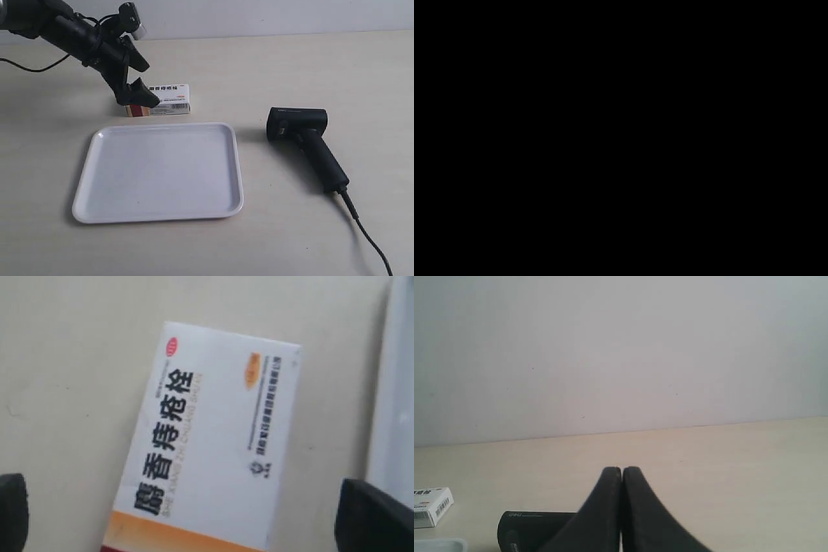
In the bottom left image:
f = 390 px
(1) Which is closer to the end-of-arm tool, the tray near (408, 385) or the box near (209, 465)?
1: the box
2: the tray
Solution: 1
